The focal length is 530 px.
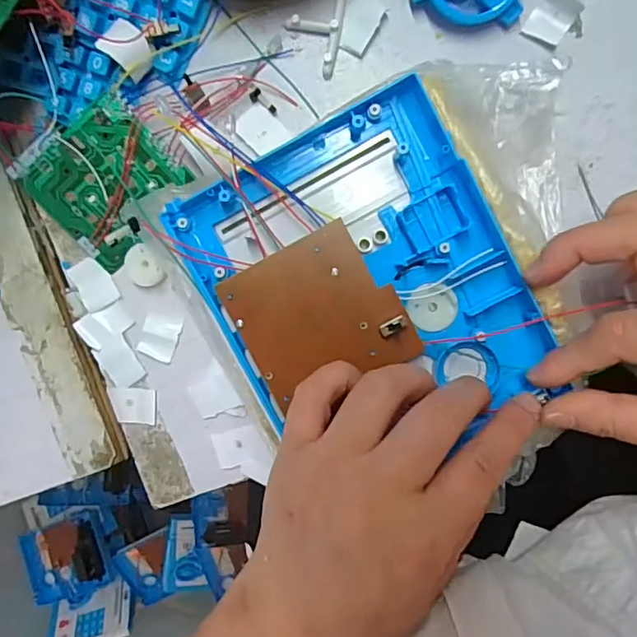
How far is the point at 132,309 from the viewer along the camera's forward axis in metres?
0.297

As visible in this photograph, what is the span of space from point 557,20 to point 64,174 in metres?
0.267

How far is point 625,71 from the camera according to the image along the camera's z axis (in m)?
0.271

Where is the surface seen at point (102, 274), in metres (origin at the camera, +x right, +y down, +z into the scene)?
(-0.121, -0.025, 0.296)

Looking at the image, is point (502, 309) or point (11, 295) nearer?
point (502, 309)

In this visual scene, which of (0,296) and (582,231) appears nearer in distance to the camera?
(582,231)

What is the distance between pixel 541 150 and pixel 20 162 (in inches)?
10.53

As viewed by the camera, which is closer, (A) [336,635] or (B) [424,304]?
(A) [336,635]

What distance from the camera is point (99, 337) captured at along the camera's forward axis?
0.298m

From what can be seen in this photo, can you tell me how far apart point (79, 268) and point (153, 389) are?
0.080 m

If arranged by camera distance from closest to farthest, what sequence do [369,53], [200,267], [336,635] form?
[336,635] → [200,267] → [369,53]

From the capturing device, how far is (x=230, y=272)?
0.817 feet

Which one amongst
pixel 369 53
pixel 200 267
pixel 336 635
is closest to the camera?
pixel 336 635

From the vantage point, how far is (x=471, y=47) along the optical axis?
27.6cm

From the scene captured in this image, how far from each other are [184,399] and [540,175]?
225mm

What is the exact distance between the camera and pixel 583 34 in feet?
0.886

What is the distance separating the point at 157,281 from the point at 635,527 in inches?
10.24

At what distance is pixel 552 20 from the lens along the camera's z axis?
0.877 ft

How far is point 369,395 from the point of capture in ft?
0.709

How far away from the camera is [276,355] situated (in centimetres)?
25.1

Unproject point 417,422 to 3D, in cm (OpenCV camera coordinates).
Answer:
(3.9, 4.1, 20.9)

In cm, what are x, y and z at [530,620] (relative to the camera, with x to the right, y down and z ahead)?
(8.4, 12.0, 20.9)
